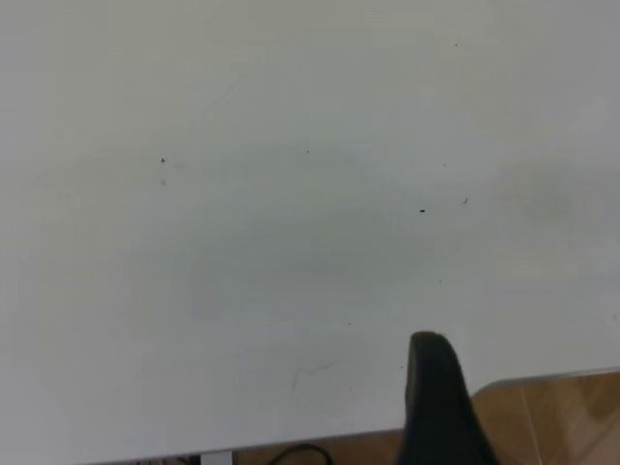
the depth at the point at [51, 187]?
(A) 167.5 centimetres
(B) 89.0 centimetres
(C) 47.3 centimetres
C
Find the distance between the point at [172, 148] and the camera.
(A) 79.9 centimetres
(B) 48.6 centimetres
B
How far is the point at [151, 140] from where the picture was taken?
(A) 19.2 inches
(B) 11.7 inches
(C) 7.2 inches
A
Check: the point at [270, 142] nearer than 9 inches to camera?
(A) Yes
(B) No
B
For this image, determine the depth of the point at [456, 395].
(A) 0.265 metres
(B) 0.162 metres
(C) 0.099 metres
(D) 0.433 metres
C
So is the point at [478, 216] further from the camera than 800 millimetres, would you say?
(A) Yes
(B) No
B
